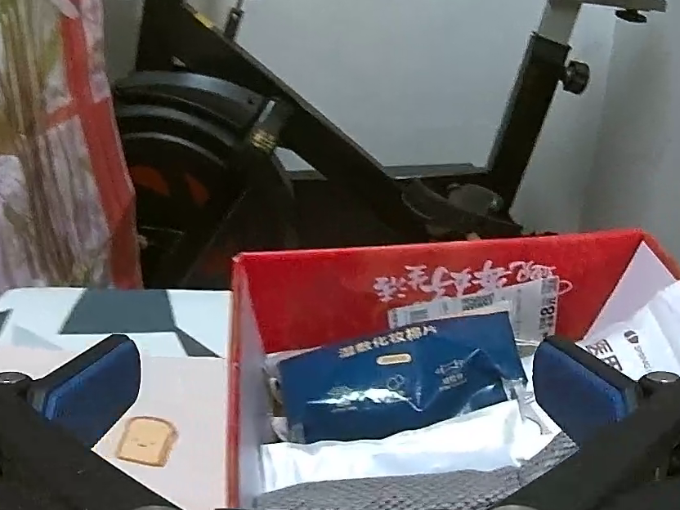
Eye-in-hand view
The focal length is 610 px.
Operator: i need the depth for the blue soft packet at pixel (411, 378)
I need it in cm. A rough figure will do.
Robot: 33 centimetres.
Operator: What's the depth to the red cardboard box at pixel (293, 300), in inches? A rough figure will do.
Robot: 16 inches.
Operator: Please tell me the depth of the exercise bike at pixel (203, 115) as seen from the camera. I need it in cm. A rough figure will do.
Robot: 92 centimetres.
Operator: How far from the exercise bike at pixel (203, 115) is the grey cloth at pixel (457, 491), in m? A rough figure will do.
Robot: 0.75 metres.
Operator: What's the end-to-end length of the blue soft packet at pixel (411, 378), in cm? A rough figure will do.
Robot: 13 centimetres.
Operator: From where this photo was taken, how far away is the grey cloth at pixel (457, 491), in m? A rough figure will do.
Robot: 0.27 metres.
